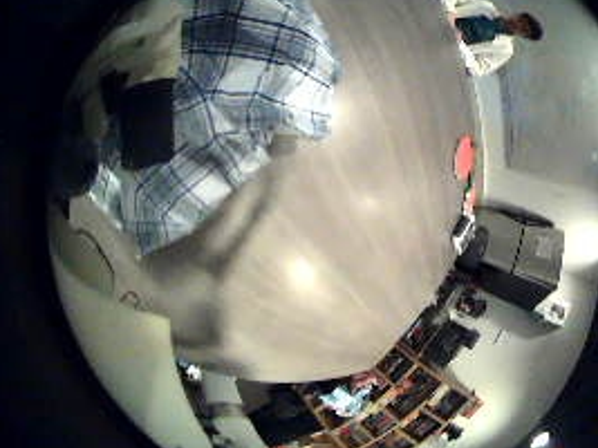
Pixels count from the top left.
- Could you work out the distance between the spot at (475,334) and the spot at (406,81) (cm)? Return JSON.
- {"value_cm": 230.0}
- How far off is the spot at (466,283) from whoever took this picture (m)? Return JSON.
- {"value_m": 1.375}
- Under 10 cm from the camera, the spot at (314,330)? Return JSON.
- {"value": false}
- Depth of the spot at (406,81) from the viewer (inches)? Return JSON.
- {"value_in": 8.5}
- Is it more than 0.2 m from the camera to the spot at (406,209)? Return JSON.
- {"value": true}
